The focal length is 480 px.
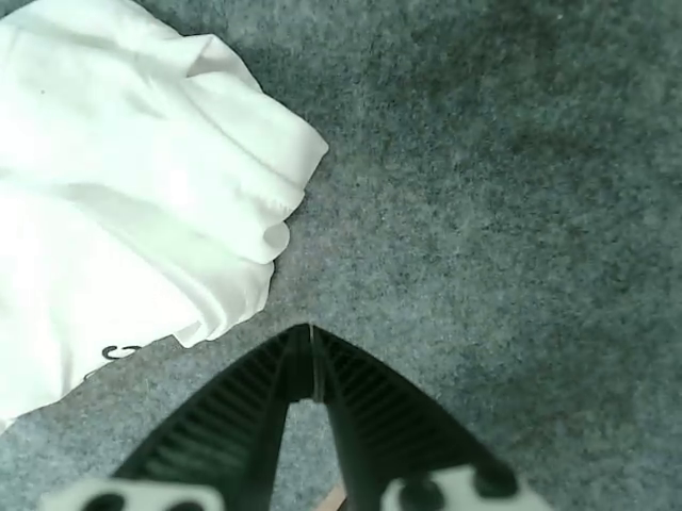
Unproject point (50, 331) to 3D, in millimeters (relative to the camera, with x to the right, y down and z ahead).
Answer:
(-105, 27, 176)

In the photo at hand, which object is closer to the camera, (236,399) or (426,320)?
(236,399)

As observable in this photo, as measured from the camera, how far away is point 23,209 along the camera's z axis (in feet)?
0.513

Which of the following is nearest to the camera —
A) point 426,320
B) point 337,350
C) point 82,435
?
point 337,350

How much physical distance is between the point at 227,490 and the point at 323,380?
0.149 feet

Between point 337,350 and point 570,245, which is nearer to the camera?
point 337,350

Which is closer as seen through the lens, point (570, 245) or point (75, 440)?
point (570, 245)

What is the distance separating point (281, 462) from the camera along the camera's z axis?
9.18 inches

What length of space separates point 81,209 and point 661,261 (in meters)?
0.223

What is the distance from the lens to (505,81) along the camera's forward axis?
17.9 cm

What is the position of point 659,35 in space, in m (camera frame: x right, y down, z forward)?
(0.116, -0.080, 0.174)

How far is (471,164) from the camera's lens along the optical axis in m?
0.189

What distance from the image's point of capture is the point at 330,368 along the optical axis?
0.375 feet

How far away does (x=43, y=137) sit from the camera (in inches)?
6.11

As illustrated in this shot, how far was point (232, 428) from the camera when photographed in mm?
91

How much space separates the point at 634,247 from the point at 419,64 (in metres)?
0.117

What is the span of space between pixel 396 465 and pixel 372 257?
12.5cm

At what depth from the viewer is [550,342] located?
0.215 metres

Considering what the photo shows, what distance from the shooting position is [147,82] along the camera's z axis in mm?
155

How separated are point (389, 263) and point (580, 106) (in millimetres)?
94

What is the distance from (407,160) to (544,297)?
0.085 m

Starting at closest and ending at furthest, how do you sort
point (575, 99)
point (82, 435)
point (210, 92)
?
point (210, 92), point (575, 99), point (82, 435)

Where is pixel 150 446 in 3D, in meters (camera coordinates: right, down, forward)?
(-0.034, 0.034, 0.086)
